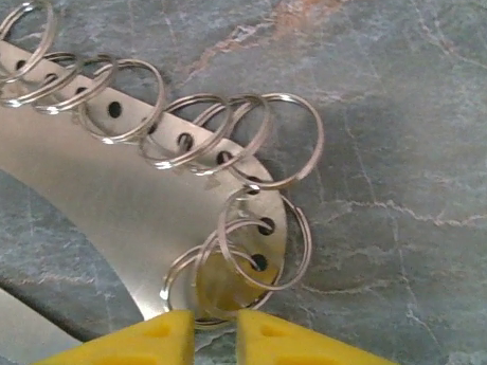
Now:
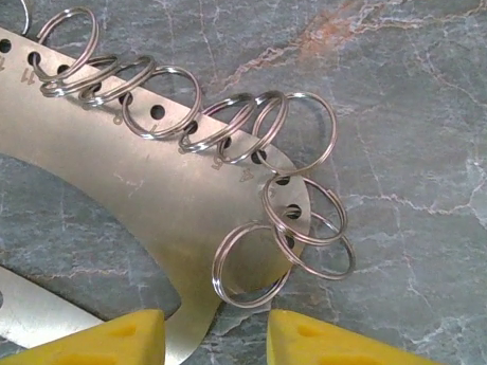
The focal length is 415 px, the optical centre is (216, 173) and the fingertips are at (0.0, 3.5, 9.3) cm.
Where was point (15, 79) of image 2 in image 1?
out of view
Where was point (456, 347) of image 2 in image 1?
out of view
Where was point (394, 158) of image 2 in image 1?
[391, 155]
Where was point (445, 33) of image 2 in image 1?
out of view
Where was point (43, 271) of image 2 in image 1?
[15, 275]
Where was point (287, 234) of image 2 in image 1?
[260, 252]
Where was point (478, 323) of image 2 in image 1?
out of view
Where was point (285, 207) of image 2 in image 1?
[257, 221]
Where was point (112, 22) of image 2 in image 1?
[70, 8]
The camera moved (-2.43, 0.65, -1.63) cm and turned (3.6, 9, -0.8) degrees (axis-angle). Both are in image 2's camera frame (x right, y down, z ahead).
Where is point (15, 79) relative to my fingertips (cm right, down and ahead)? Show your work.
In image 1: out of view, so can't triangulate
Depth: about 12.1 cm
Right of the camera = (x - centre x) * depth / focal length = (15 - 216) * 12.1 / 415 = -5.9 cm
Down from the camera = (y - centre y) * depth / focal length = (79 - 173) * 12.1 / 415 = -2.7 cm
From the fingertips = (right, down, depth) - fingertips = (-5.9, -2.7, 12.1) - (0.0, 3.5, 9.3) = (-5.9, -6.2, 2.8) cm
Is that point where the fingertips would close? no
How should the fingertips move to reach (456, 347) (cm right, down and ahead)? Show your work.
In image 1: out of view, so can't triangulate
Depth: about 10.8 cm
Right of the camera = (x - centre x) * depth / focal length = (456 - 216) * 10.8 / 415 = 6.2 cm
Down from the camera = (y - centre y) * depth / focal length = (347 - 173) * 10.8 / 415 = 4.5 cm
From the fingertips = (right, down, depth) - fingertips = (6.2, 4.5, 10.8) - (0.0, 3.5, 9.3) = (6.2, 1.0, 1.5) cm
Is that point where the fingertips would close? no
